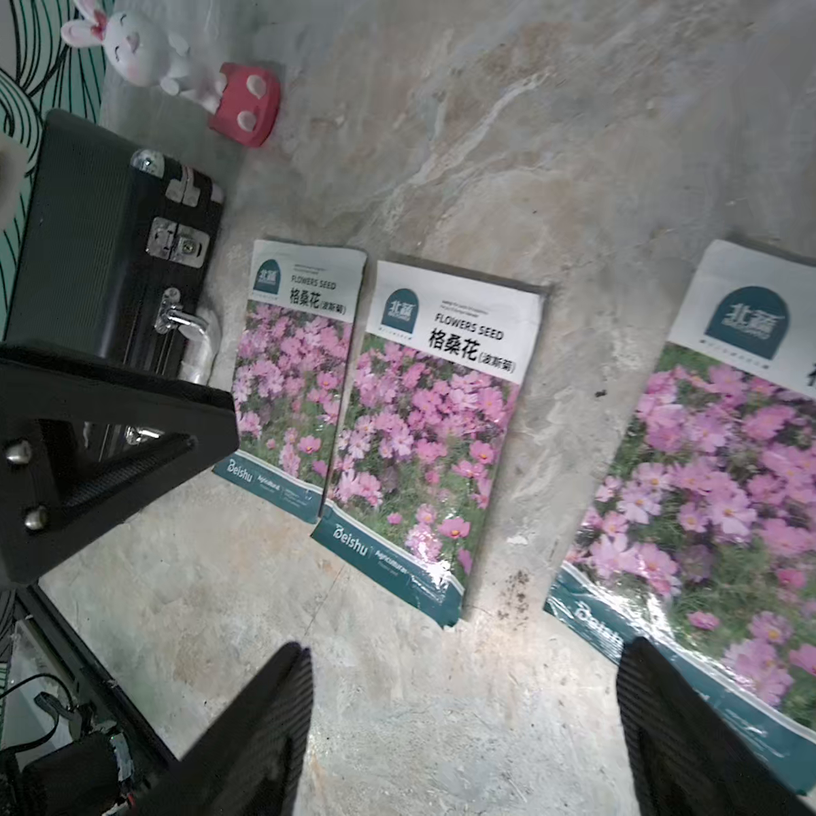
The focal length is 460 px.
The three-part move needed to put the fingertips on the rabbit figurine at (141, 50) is 21.3 cm to the left, 14.8 cm up and 30.9 cm forward.
